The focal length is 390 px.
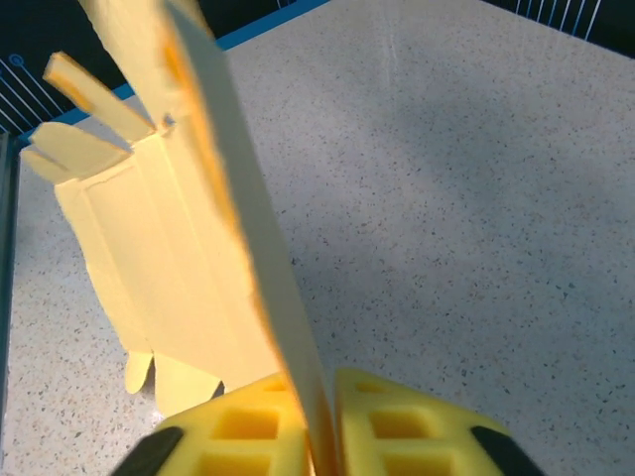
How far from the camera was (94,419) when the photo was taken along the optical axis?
0.307 meters

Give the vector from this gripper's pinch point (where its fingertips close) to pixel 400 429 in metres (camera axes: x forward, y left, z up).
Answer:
(-0.021, -0.014, 0.000)

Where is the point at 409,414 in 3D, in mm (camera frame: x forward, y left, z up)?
(71, -17, -32)

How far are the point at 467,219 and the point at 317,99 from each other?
26.5cm

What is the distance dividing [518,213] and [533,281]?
0.066 metres

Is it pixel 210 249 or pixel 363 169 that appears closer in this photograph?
pixel 210 249

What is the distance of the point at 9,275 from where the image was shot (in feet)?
1.439

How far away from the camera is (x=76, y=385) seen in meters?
0.330

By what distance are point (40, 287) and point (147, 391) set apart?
201 mm

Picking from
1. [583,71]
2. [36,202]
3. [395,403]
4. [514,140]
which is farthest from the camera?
[36,202]

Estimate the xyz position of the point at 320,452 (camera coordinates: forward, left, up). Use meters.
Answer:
(0.068, 0.000, -0.037)

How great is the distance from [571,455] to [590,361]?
62 millimetres

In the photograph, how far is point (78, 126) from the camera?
0.610 metres

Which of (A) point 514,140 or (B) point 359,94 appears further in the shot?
(B) point 359,94

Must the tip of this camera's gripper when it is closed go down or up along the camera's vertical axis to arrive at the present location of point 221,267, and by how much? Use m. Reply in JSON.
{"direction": "up", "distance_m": 0.022}

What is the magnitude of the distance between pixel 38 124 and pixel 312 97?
50.3cm

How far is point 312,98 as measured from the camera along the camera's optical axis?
0.503 m

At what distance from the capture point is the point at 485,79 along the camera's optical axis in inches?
17.59

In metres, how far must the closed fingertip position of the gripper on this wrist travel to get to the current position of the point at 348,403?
0.023

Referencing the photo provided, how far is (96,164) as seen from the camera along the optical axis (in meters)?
0.210

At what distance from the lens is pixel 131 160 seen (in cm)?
20.1

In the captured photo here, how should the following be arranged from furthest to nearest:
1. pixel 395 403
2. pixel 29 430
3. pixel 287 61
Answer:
pixel 287 61, pixel 29 430, pixel 395 403

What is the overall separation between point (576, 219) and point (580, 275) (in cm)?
5.4

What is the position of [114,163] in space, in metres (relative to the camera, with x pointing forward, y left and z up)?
(0.207, 0.110, 0.042)

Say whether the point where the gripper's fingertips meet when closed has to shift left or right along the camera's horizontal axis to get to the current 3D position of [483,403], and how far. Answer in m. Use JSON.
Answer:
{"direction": "right", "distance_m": 0.107}

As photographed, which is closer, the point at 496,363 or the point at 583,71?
the point at 496,363

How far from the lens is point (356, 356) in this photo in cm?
29.1
